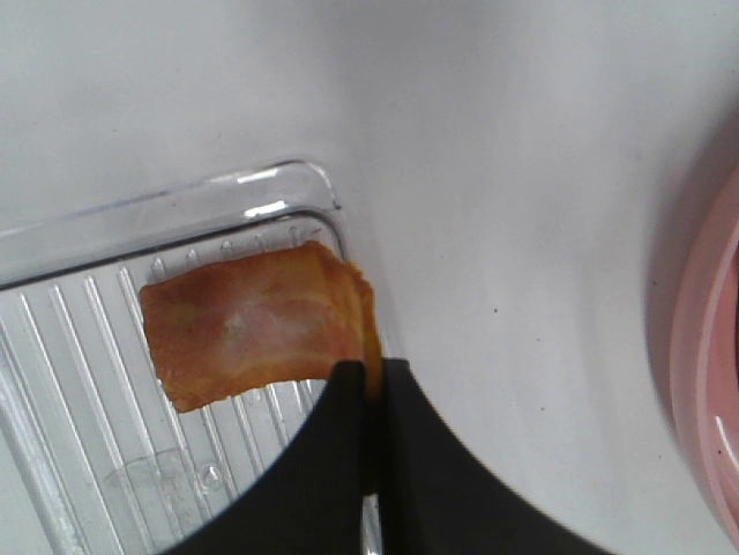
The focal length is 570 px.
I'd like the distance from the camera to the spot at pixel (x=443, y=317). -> 190 mm
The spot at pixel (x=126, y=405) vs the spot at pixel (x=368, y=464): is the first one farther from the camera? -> yes
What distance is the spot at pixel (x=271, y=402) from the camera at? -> 192 mm
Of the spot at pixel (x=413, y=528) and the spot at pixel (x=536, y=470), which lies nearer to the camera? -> the spot at pixel (x=413, y=528)
